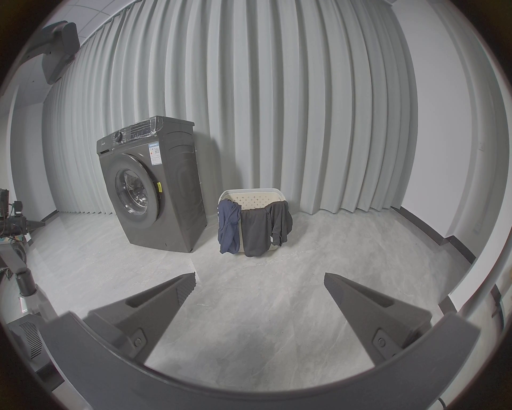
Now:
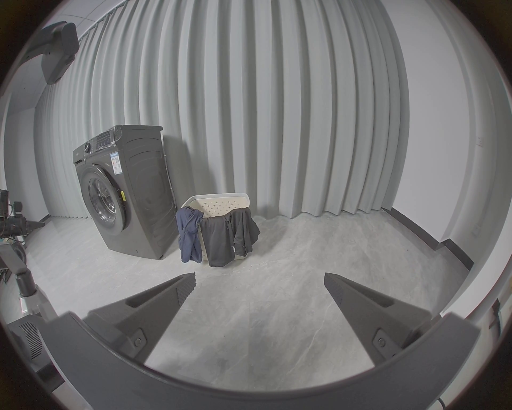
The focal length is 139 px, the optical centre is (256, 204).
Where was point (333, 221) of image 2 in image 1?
[349, 218]
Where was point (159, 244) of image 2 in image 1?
[189, 237]
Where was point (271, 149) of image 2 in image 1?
[297, 149]
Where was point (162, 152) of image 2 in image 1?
[194, 147]
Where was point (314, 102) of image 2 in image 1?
[334, 108]
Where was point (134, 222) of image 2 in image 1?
[168, 214]
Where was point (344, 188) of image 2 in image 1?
[360, 187]
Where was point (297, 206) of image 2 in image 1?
[317, 203]
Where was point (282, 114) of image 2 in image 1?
[307, 117]
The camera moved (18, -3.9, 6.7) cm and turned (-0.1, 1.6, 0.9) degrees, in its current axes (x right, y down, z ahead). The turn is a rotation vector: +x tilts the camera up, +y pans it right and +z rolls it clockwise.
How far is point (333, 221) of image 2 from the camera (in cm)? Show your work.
Match in image 1: (349, 218)
Lens distortion: too large to triangulate
Depth ≈ 118.5 cm
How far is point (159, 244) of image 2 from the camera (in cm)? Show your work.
Match in image 1: (189, 237)
Lens distortion: too large to triangulate
Depth ≈ 79.9 cm
